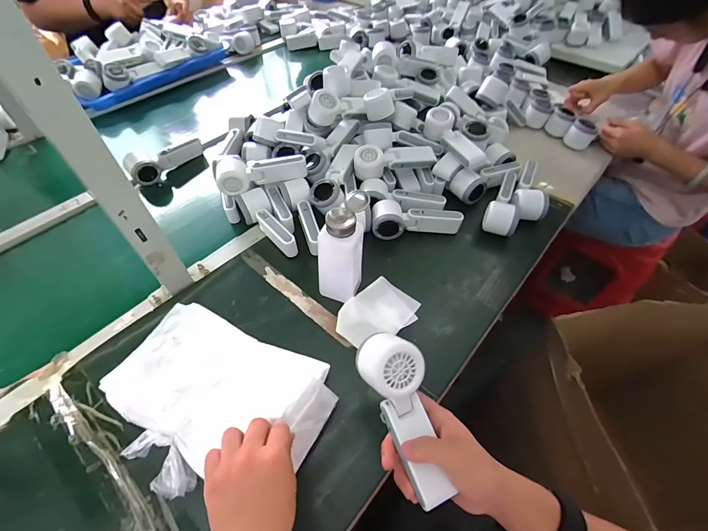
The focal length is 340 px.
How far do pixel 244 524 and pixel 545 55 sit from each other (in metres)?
1.30

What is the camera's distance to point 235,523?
288 millimetres

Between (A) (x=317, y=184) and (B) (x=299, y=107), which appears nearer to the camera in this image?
(A) (x=317, y=184)

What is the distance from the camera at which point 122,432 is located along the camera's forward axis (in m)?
0.43

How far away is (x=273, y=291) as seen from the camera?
0.57m

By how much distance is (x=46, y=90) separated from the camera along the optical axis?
30.6 cm

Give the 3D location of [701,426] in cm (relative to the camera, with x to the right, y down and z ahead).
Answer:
(87.5, 40.7, 86.1)

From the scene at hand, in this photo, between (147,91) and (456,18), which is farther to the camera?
(456,18)

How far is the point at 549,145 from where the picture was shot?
2.733 feet

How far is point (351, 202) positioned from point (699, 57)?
793 mm

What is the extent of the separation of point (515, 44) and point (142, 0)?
128.5 cm

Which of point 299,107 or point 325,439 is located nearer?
point 325,439

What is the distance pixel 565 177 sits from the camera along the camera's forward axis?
810 mm

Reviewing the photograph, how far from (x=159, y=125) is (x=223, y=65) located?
0.29 metres

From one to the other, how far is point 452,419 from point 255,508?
204mm

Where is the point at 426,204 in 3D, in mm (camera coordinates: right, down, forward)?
(141, -118, 667)

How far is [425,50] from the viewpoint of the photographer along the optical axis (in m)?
0.87

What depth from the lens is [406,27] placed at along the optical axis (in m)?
1.21

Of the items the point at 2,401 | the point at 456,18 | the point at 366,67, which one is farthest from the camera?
the point at 456,18

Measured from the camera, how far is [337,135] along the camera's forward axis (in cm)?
71.7

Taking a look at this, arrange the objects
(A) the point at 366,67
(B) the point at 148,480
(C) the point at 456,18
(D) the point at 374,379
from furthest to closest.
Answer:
(C) the point at 456,18, (A) the point at 366,67, (B) the point at 148,480, (D) the point at 374,379

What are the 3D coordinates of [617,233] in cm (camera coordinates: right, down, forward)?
(71.3, -8.5, 92.3)

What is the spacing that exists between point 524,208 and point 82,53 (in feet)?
3.94
